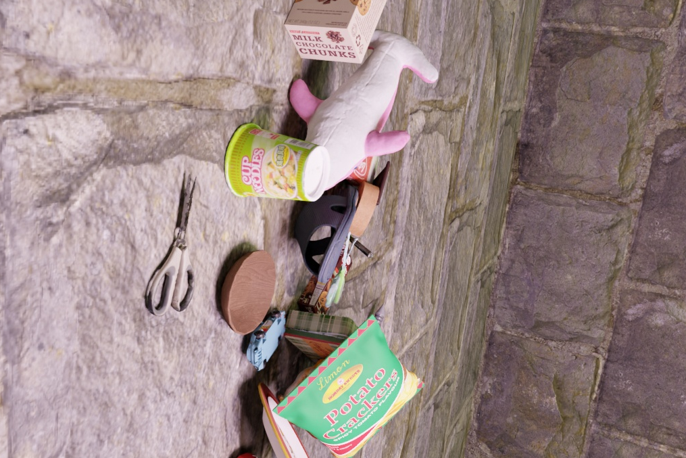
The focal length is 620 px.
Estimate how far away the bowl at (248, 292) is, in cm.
84.3
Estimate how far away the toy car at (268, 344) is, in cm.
92.5
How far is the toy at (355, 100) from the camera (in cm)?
89.7
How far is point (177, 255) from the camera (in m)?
0.698
